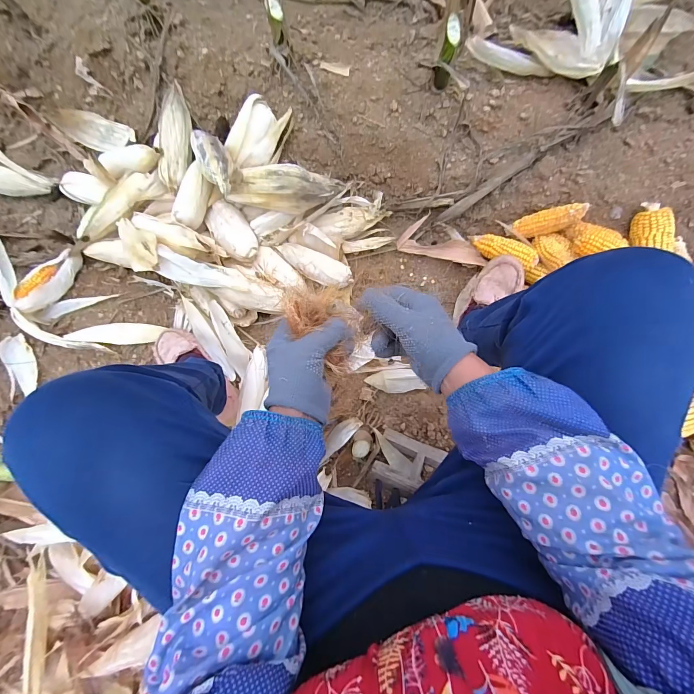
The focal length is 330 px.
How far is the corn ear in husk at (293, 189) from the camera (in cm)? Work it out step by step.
Endpoints: (235, 174), (341, 192)
Actual size ≈ 21.4 cm
Apparent size = √((341 - 235)² + (192 - 174)²) = 108 px
Distance from the camera = focal length · actual size / apparent size = 330 · 21.4 / 108 = 65.4 cm
